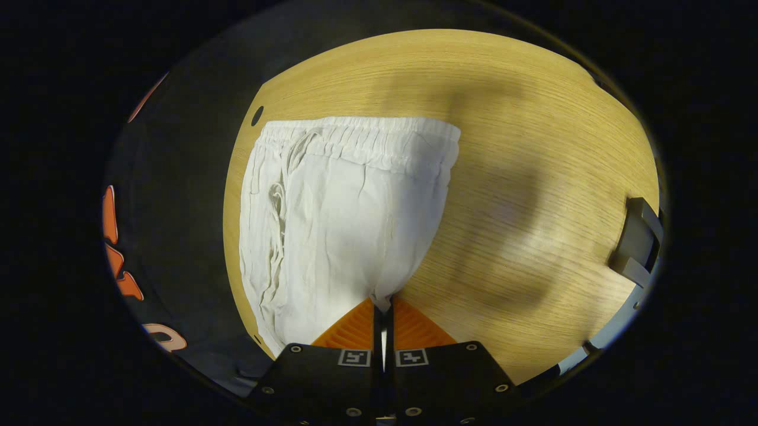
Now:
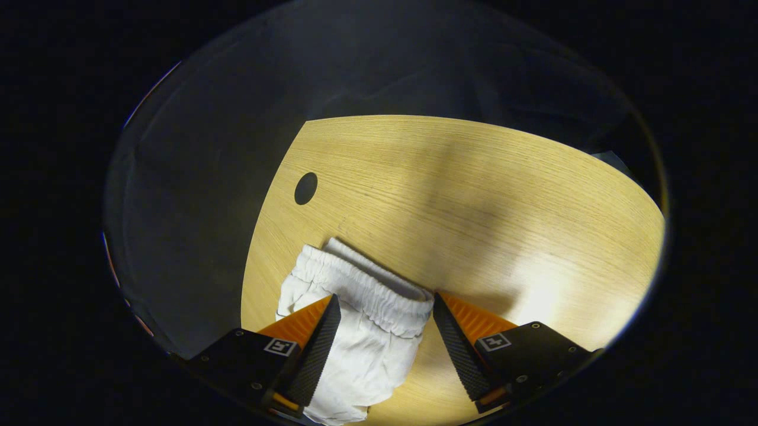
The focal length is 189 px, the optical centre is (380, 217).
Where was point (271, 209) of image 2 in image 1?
[241, 140]
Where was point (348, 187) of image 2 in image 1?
[285, 94]
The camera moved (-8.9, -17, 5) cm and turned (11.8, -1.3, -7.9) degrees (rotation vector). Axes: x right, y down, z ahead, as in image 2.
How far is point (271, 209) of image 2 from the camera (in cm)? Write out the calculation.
Match in image 1: (241, 140)
Lens distortion: too large to triangulate
Estimated depth ≈ 33.7 cm
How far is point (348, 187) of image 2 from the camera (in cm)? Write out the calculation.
Match in image 1: (285, 94)
Lens distortion: too large to triangulate
Estimated depth ≈ 23.5 cm
